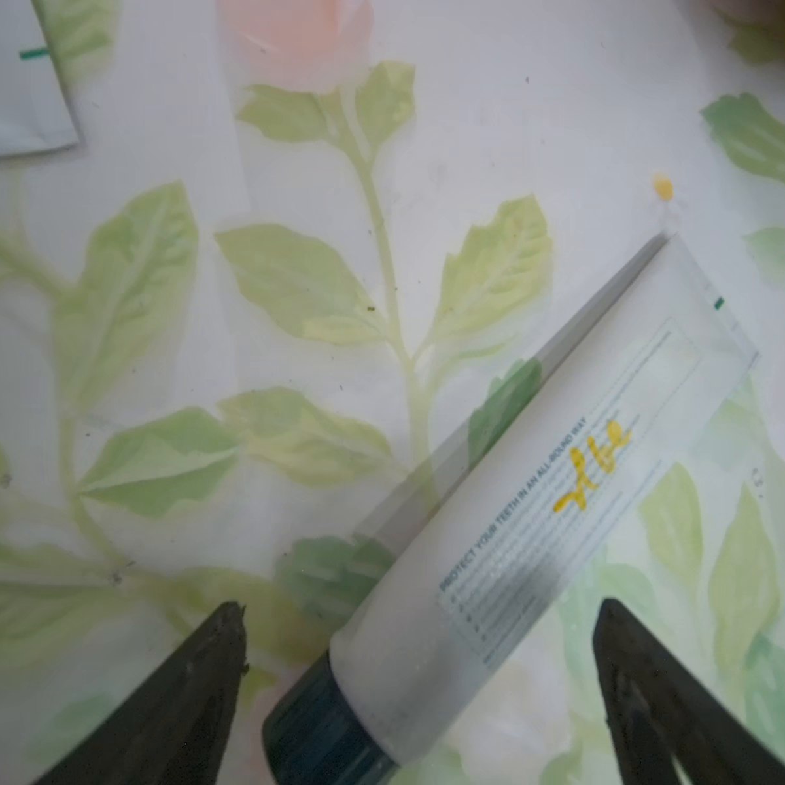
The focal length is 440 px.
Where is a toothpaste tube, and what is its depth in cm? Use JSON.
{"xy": [545, 489], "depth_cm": 12.2}
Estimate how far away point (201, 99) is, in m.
0.120
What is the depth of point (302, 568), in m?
0.115
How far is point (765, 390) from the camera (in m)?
0.148
